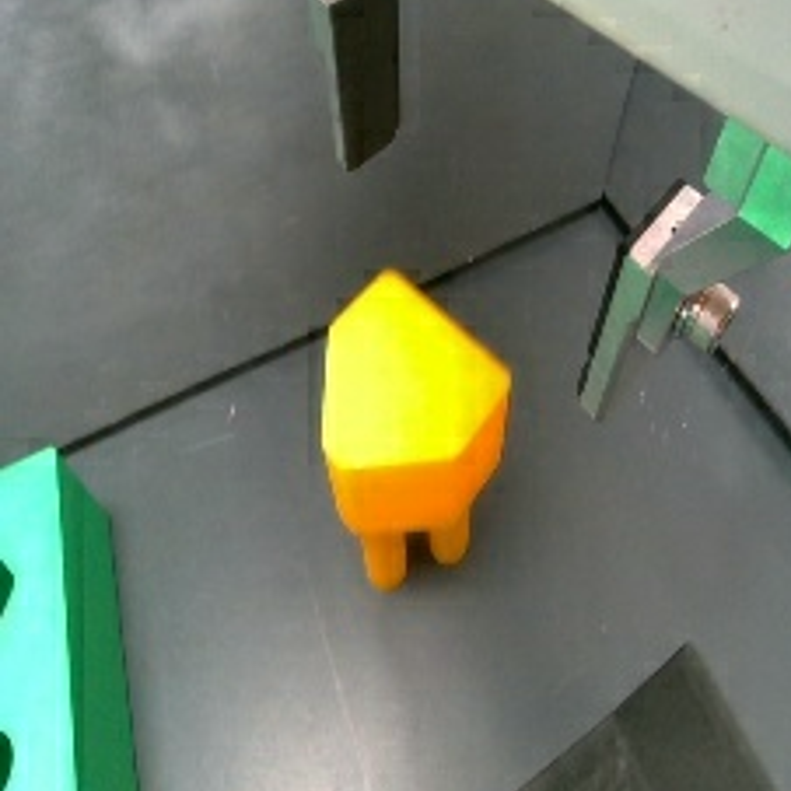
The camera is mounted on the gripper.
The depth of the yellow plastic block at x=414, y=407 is 188 millimeters.
